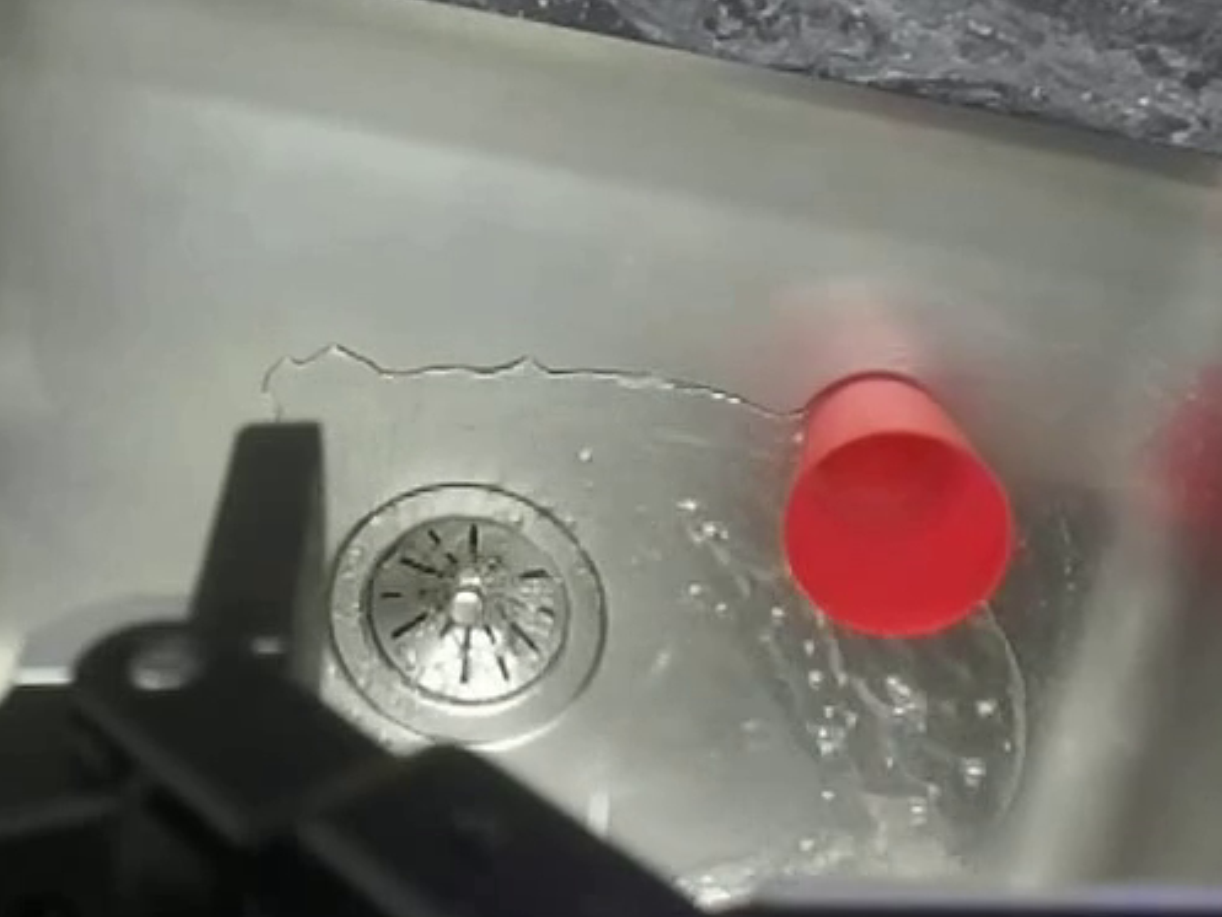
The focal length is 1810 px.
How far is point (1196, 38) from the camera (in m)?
0.504
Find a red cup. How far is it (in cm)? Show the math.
Pixel: (893, 527)
Edge pixels: (795, 581), (970, 446)
Span in the image = sqrt((970 - 795)^2 + (581 - 446)^2) = 221 px
Physical span: about 7.7 cm
Distance from the camera = focal length * physical span / span in the image = 1810 * 7.7 / 221 = 63.1 cm
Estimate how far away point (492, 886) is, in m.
0.088
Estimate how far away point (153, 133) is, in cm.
68.9
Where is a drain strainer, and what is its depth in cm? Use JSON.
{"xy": [465, 588], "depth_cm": 73.3}
